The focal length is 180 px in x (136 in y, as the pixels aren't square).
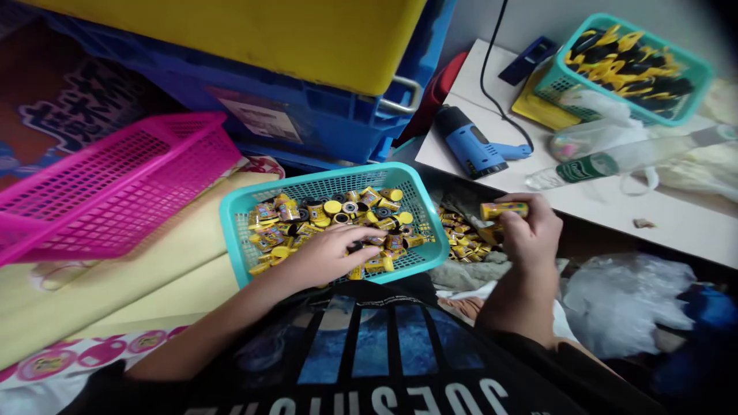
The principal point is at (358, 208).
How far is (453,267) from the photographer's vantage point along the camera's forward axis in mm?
518

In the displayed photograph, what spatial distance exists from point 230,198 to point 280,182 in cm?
8.5

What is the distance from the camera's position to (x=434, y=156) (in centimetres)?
43.6

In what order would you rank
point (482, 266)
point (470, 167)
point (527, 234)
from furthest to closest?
point (482, 266) → point (470, 167) → point (527, 234)

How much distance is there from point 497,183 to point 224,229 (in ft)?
2.006

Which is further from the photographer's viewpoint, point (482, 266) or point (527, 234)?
point (482, 266)

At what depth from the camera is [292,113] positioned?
0.263 meters

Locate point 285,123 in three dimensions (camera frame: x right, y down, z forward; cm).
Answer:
(-11.9, -18.5, 29.5)

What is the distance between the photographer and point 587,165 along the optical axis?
351mm

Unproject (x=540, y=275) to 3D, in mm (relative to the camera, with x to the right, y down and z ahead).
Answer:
(216, 104, 214)

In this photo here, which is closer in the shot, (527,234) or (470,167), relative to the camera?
(527,234)

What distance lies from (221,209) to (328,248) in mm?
219

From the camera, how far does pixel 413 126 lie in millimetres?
716

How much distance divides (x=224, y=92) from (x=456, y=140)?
17.34 inches

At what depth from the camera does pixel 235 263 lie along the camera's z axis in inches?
11.31

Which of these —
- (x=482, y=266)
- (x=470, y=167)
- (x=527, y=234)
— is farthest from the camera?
(x=482, y=266)

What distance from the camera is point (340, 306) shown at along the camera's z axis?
0.635 ft

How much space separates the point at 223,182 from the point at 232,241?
0.620ft

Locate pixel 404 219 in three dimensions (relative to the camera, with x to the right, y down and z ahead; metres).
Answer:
(0.091, 0.026, 0.361)

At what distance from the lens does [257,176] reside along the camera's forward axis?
1.350ft

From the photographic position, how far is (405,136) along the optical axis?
2.328ft

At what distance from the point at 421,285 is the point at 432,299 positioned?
0.154 feet
